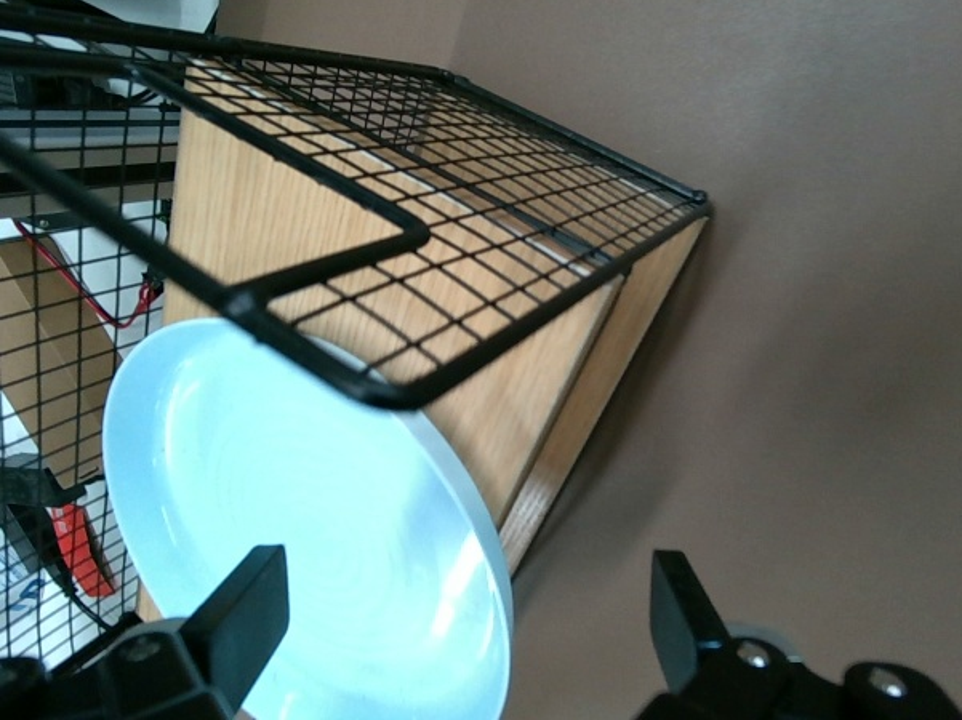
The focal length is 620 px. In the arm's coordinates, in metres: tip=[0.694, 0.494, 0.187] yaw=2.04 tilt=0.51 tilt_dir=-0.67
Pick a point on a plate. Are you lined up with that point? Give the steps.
Plate: at (232, 452)
Going straight down, the gripper lands at: (659, 346)
Gap right in the image ≈ -0.129 m
Gap up in the image ≈ -0.011 m
Image right, in the arm's axes = (cos(yaw), sin(yaw)) = (cos(2.04), sin(2.04)) = (-0.452, 0.892)
Image up, in the arm's axes = (-sin(yaw), cos(yaw)) = (-0.892, -0.452)
Move = gap right * image right + gap up * image up = -0.129 * (-0.452, 0.892) + (-0.011) * (-0.892, -0.452) = (0.068, -0.110) m
Goal = tip + move = (0.694, 0.494) + (0.068, -0.110) = (0.762, 0.384) m
Distance to move = sqrt(0.068^2 + (-0.110)^2) = 0.129 m
Lined up (within 0.02 m)? 0.129 >= 0.02, so no
